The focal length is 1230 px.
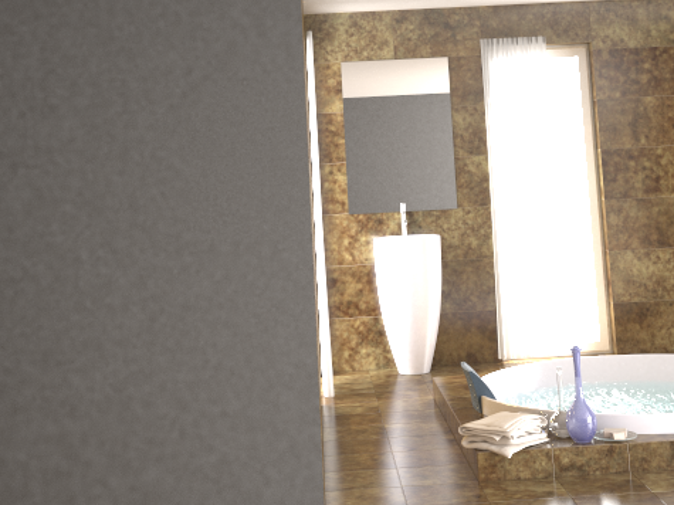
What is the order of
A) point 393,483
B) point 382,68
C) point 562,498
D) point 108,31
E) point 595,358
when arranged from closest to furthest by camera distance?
point 108,31 → point 562,498 → point 393,483 → point 595,358 → point 382,68

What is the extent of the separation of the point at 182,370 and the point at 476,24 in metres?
4.56

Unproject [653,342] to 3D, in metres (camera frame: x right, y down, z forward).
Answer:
(2.21, 0.60, 8.86)

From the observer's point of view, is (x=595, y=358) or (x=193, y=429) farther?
(x=595, y=358)

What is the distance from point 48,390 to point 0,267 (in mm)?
509

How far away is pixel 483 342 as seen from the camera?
29.0 feet

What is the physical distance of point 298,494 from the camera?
500 cm

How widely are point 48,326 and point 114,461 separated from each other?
0.57 metres

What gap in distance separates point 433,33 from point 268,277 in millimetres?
4201

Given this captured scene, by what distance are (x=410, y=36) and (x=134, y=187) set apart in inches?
166

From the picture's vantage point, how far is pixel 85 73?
489 centimetres

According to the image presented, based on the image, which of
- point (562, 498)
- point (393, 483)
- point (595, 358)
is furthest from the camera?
point (595, 358)

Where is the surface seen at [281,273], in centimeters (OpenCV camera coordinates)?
(-22, 7, 495)

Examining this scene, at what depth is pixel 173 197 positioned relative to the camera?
492 centimetres

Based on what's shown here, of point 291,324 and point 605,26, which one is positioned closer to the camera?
point 291,324

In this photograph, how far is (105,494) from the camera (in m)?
4.99

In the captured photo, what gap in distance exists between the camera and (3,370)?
495cm

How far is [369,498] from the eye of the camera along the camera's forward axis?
5.47 m

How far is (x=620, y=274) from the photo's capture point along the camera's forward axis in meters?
8.83

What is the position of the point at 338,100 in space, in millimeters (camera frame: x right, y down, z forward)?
(9, -1080, 8714)

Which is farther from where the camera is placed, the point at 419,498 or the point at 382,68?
the point at 382,68

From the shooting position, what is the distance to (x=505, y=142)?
28.7ft

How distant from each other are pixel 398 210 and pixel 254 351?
154 inches
